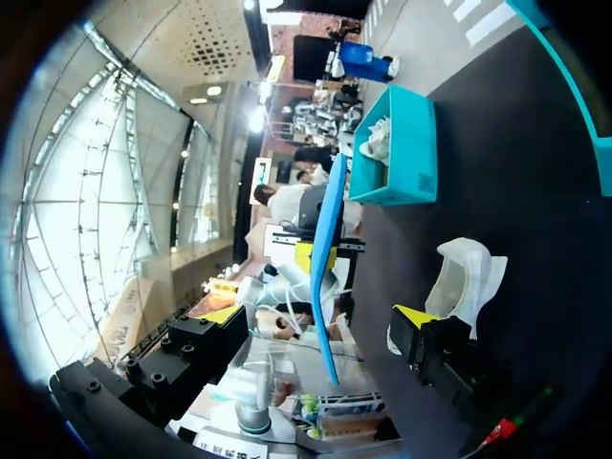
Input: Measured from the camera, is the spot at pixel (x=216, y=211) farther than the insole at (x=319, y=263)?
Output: yes
